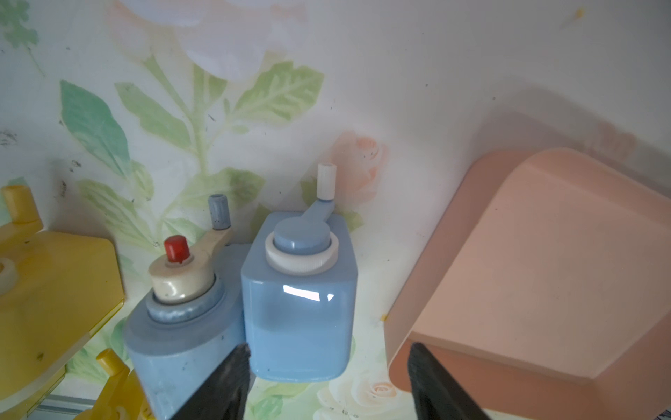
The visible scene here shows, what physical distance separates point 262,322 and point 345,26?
0.495ft

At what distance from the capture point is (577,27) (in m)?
0.14

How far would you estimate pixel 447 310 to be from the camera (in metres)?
0.21

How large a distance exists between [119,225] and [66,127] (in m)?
0.06

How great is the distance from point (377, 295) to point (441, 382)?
131 millimetres

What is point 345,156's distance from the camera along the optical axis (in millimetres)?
157

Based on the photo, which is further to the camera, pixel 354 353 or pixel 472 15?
pixel 354 353

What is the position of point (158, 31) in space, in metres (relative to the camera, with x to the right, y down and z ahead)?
(-0.093, -0.095, 0.128)

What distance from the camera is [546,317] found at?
0.713ft

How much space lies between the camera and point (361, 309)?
0.21 m

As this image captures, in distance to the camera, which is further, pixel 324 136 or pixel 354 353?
pixel 354 353

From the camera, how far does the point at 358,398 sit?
253mm

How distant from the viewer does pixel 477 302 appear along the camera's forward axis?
0.678ft

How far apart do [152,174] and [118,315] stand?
12.8 cm

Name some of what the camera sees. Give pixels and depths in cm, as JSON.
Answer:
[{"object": "table", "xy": [418, 91], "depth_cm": 14.4}]

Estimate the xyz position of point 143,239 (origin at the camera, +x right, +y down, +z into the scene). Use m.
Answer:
(-0.138, 0.014, 0.174)

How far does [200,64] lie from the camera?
13.5 cm

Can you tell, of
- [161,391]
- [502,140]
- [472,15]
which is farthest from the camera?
[502,140]
